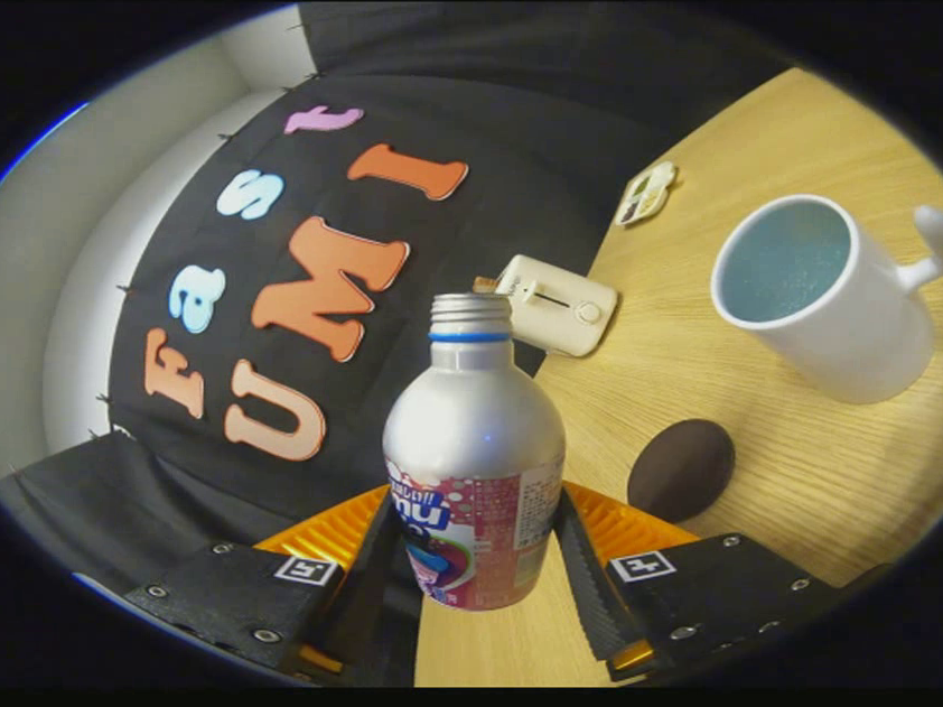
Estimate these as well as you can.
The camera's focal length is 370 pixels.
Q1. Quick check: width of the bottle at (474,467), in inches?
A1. Roughly 2 in.

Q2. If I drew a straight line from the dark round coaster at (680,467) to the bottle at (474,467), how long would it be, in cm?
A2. Roughly 19 cm.

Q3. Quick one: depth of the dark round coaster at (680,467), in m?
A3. Roughly 0.21 m.

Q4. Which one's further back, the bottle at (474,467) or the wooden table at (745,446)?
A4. The wooden table.

